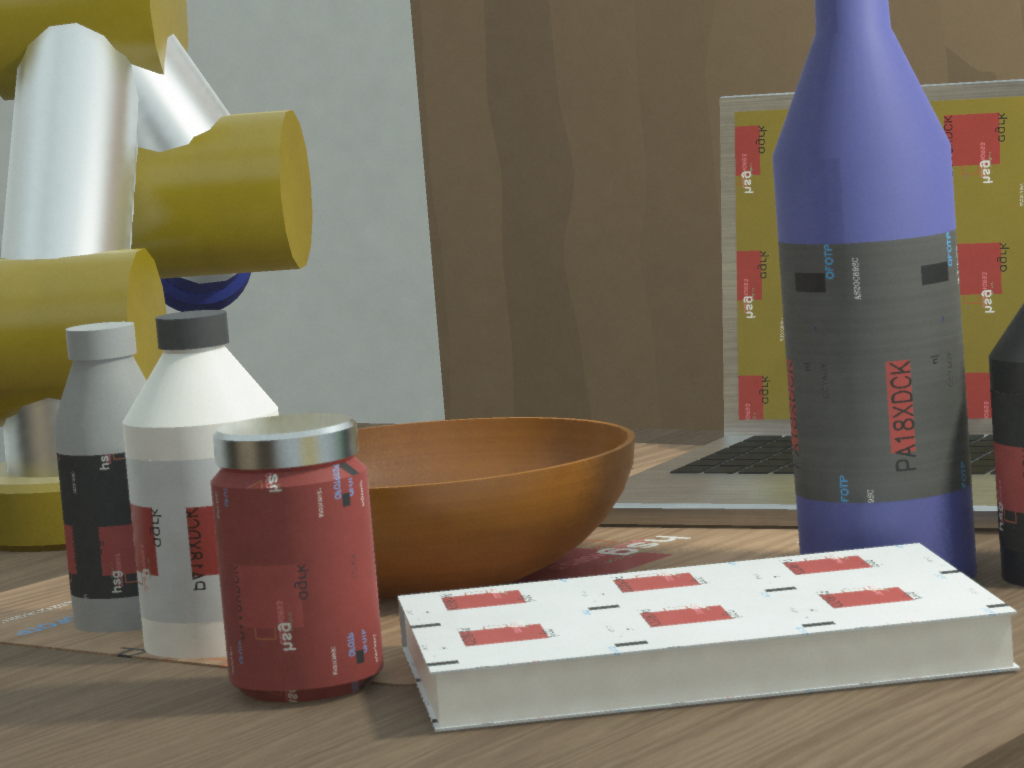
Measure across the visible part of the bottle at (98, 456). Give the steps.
True size ≈ 13.5 cm
Edges: (96, 631), (101, 323)
Apparent size = sqrt((101 - 96)^2 + (631 - 323)^2) = 308 px
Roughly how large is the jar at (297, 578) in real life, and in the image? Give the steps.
True size ≈ 11.2 cm
Edges: (283, 415), (309, 700)
Apparent size = sqrt((309 - 283)^2 + (700 - 415)^2) = 286 px
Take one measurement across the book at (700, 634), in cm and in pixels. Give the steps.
True size ≈ 24.0 cm
Edges: (409, 664), (1005, 603)
Apparent size = sqrt((1005 - 409)^2 + (664 - 603)^2) = 599 px
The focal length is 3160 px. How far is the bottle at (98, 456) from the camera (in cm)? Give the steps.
Depth = focal length * true size / apparent size = 3160 * 13.5 / 308 = 138.5 cm
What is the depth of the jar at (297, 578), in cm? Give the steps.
Depth = focal length * true size / apparent size = 3160 * 11.2 / 286 = 123.7 cm
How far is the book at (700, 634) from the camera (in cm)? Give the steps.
Depth = focal length * true size / apparent size = 3160 * 24.0 / 599 = 126.6 cm
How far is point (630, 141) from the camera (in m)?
2.003
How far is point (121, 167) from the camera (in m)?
1.677
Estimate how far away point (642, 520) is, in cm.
153.4
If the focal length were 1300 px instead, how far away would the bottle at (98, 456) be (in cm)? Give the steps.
Depth = focal length * true size / apparent size = 1300 * 13.5 / 308 = 57.0 cm
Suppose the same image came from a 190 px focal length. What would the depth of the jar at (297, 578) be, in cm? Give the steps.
Depth = focal length * true size / apparent size = 190 * 11.2 / 286 = 7.4 cm
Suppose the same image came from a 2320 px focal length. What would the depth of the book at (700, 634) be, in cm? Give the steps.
Depth = focal length * true size / apparent size = 2320 * 24.0 / 599 = 93.0 cm
